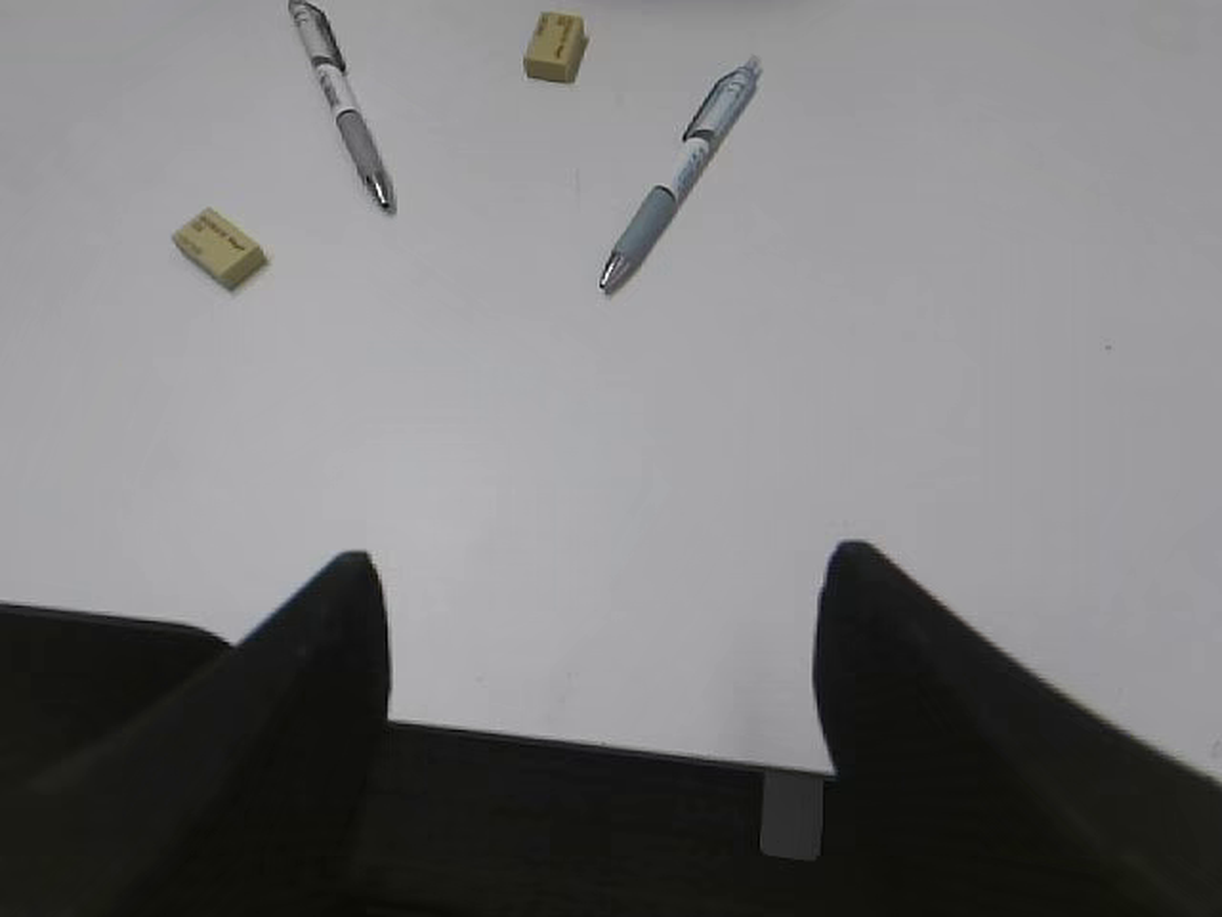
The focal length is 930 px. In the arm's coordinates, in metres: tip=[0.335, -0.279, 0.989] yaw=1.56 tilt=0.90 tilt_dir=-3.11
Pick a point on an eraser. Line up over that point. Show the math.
Eraser: pixel (210, 239)
Spot straight below the gripper: (641, 865)
Gap right in the image ≈ -0.167 m
Gap up in the image ≈ 0.214 m
Image right, in the arm's axes = (cos(yaw), sin(yaw)) = (cos(1.56), sin(1.56)) = (0.011, 1.000)
Image up, in the arm's axes = (-sin(yaw), cos(yaw)) = (-1.000, 0.011)
Move = gap right · image right + gap up · image up = -0.167 · (0.011, 1.000) + 0.214 · (-1.000, 0.011) = (-0.216, -0.165) m
Target = tip + move = (0.335, -0.279) + (-0.216, -0.165) = (0.119, -0.444) m
Length of the move = √((-0.216)² + (-0.165)²) = 0.272 m
Lined up before moving (within 0.02 m)? 0.272 ≥ 0.02, so no
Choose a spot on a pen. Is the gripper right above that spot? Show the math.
Pen: pixel (732, 94)
Spot straight below the gripper: (641, 865)
Gap right in the image ≈ 0.053 m
Gap up in the image ≈ 0.293 m
Image right, in the arm's axes = (cos(yaw), sin(yaw)) = (cos(1.56), sin(1.56)) = (0.011, 1.000)
Image up, in the arm's axes = (-sin(yaw), cos(yaw)) = (-1.000, 0.011)
Move = gap right · image right + gap up · image up = 0.053 · (0.011, 1.000) + 0.293 · (-1.000, 0.011) = (-0.292, 0.056) m
Target = tip + move = (0.335, -0.279) + (-0.292, 0.056) = (0.043, -0.223) m
Length of the move = √((-0.292)² + 0.056²) = 0.297 m
Lined up (within 0.02 m)? 0.297 ≥ 0.02, so no
